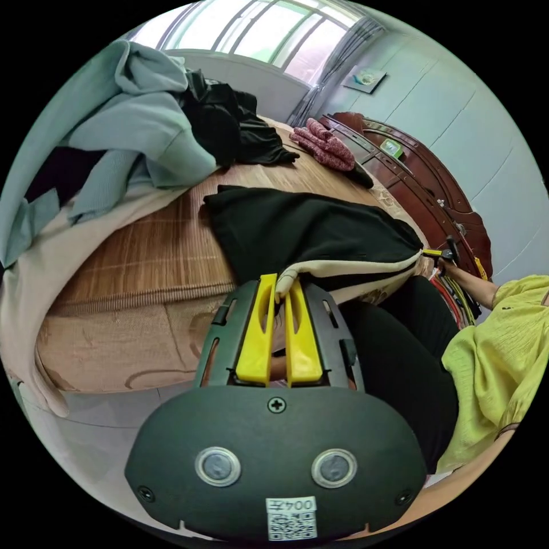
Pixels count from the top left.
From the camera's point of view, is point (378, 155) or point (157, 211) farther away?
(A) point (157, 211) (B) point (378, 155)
(B) point (378, 155)
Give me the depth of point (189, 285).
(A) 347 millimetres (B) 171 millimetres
(B) 171 millimetres
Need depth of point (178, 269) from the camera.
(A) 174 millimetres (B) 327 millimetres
(A) 174 millimetres
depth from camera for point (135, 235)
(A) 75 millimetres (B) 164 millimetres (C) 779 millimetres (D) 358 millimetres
(B) 164 millimetres
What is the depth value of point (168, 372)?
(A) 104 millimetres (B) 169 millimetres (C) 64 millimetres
(B) 169 millimetres
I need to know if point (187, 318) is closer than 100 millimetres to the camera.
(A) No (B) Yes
(A) No
